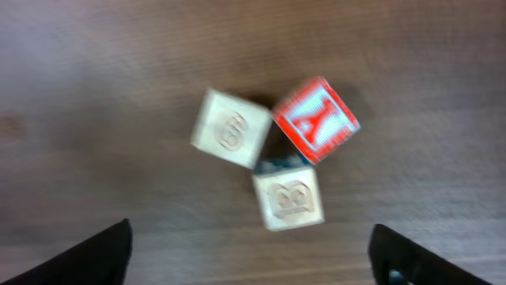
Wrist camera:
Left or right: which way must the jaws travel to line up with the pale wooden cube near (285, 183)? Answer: right
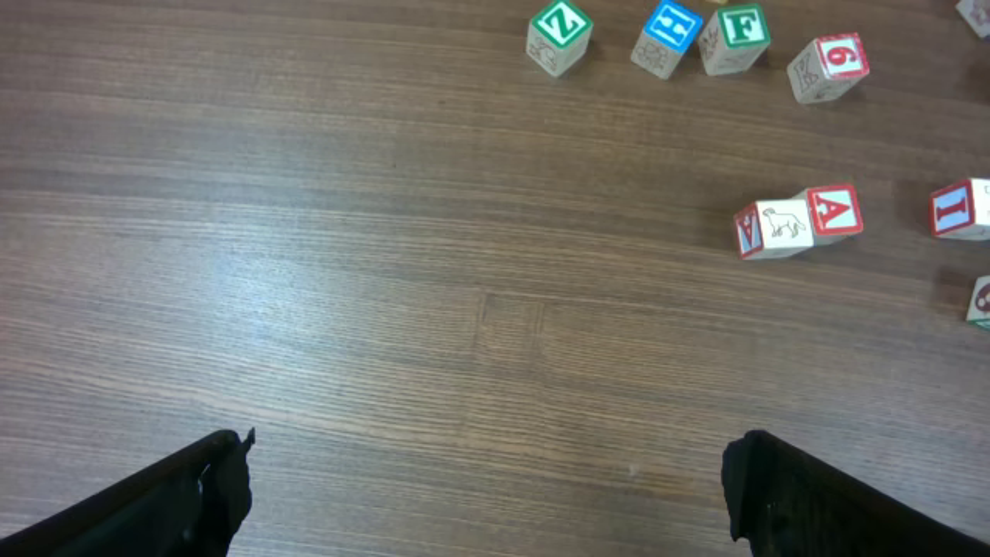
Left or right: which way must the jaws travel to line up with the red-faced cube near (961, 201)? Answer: right
